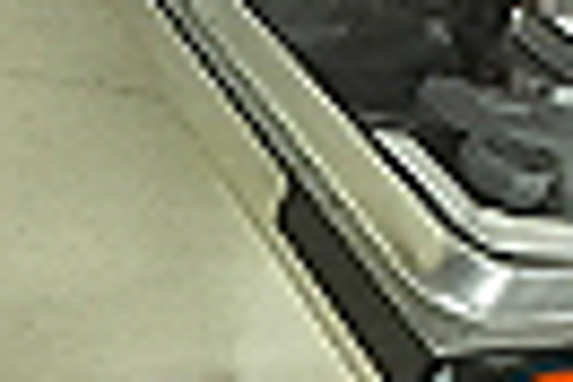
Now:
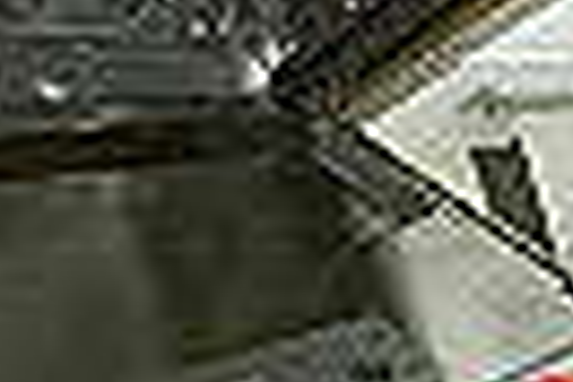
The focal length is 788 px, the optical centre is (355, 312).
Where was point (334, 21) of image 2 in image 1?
out of view
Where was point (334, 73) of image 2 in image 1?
out of view
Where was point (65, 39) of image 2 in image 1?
out of view
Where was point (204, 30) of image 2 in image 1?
out of view
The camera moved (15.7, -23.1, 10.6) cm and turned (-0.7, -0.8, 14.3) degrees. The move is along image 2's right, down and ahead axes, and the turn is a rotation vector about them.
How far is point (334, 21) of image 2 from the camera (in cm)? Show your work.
Match in image 1: out of view, so can't triangulate
Estimated depth ≈ 89.4 cm
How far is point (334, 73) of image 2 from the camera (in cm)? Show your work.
Match in image 1: out of view, so can't triangulate
Estimated depth ≈ 92.8 cm
